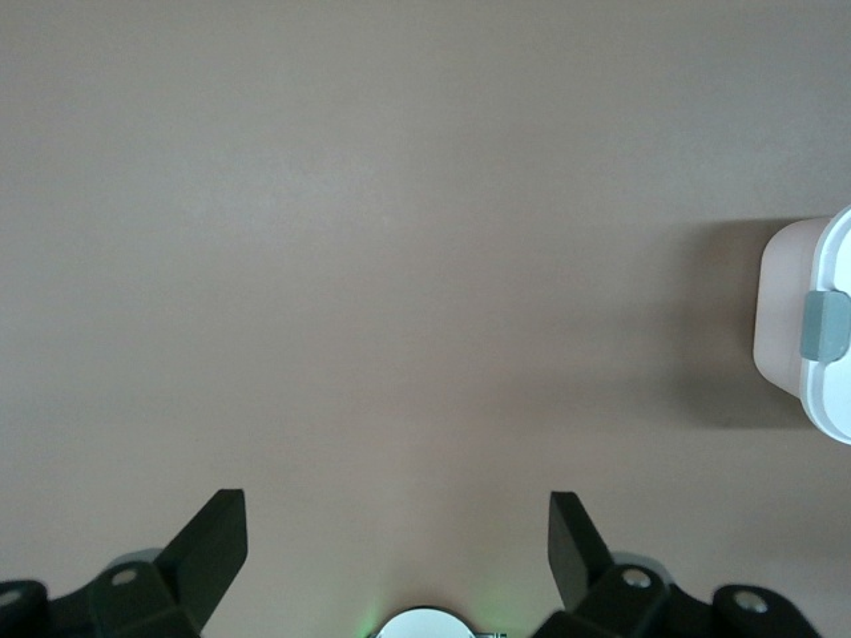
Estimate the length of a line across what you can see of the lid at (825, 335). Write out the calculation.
Real size ~ 19.1 cm
Edges: (825, 230), (825, 432)
Size in pixels = 432 - 230 = 202 px
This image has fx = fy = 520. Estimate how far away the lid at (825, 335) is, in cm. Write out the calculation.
Depth = focal length * real size / size in pixels = 520 * 19.1 / 202 = 49.2 cm
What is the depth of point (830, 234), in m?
0.465
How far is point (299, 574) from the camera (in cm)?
70.6
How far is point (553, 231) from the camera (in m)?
0.617
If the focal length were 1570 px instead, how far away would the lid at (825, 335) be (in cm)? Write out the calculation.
Depth = focal length * real size / size in pixels = 1570 * 19.1 / 202 = 148.5 cm
